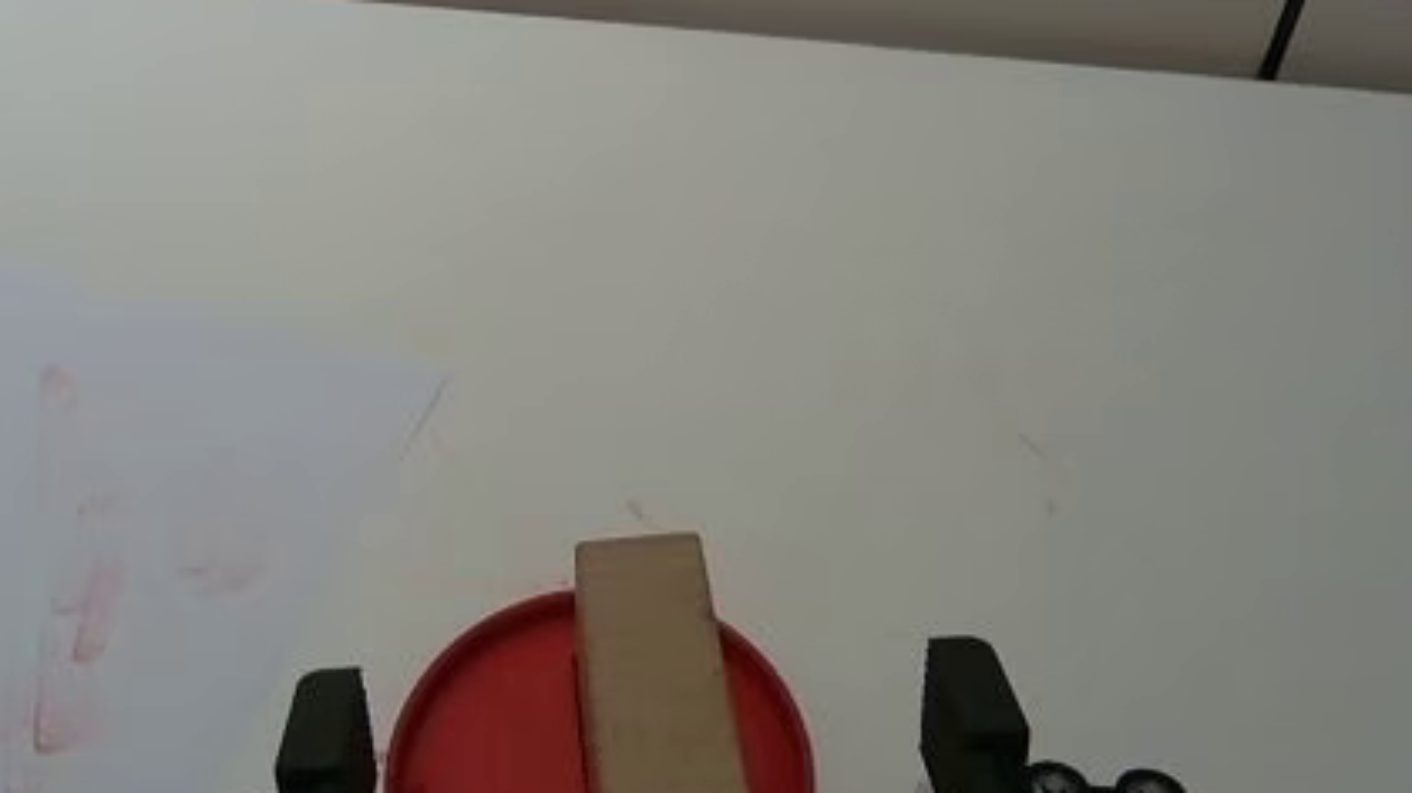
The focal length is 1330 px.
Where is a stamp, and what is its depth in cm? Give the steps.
Pixel: (660, 734)
Endpoints: (585, 745), (735, 728)
Size in pixels = √((735 − 585)² + (745 − 728)²) = 151 px
Actual size ≈ 2.0 cm
Depth = focal length × actual size / size in pixels = 1330 × 2.0 / 151 = 17.6 cm
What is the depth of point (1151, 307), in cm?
29.3
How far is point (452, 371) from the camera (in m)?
0.283
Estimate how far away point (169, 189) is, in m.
0.321
